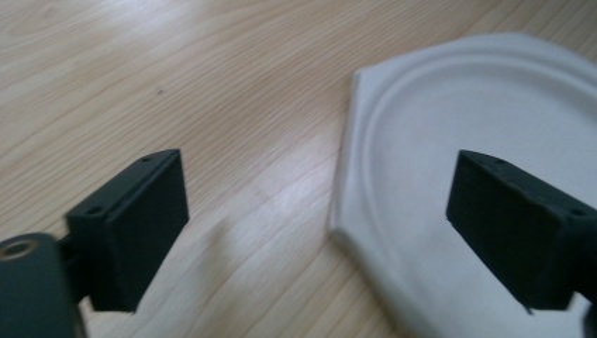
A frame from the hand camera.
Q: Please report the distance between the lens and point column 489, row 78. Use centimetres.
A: Looks like 16.9 centimetres.
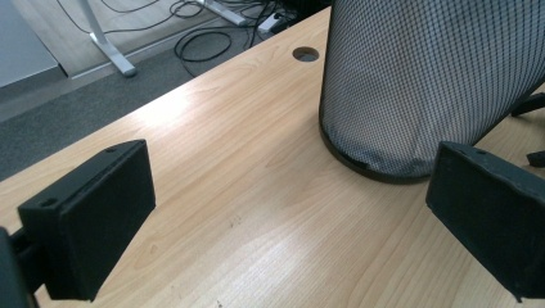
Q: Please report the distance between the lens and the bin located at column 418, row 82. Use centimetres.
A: Looks like 23.8 centimetres.
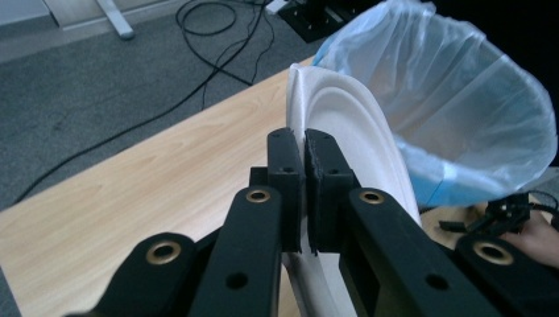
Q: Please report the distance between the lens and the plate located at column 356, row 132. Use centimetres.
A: Looks like 19.4 centimetres.
